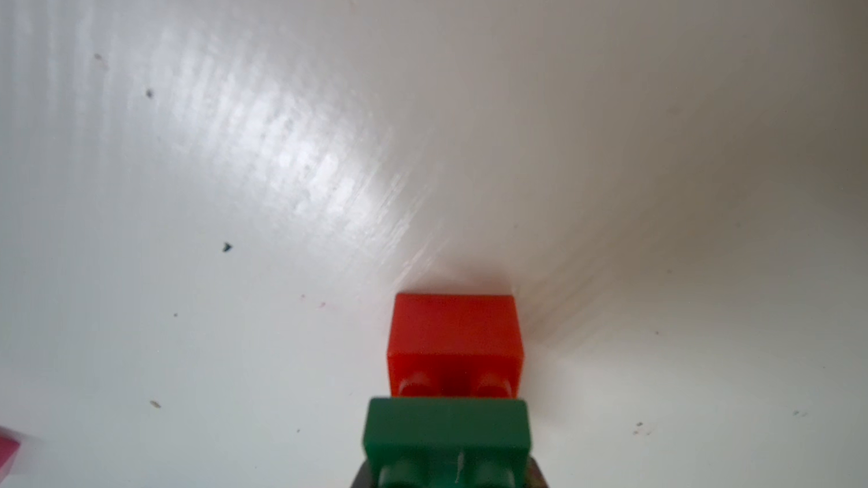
Input: If I want the jaws centered on the long dark green lego brick at (x=446, y=450) vertically in the wrist view, how far up or down do I go? Answer in a sentence.
Output: To bring the jaws onto the long dark green lego brick at (x=446, y=450) vertically in the wrist view, the gripper should travel 1.0 in up.
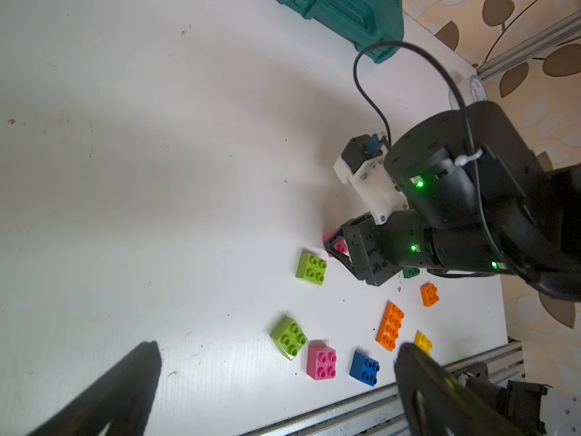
Input: If I want the jaws centered on the pink brick at (x=321, y=355) vertically in the wrist view, how far up or down do I go? Answer in a sentence.
Output: To bring the jaws onto the pink brick at (x=321, y=355) vertically in the wrist view, the gripper should travel 7.7 in down.
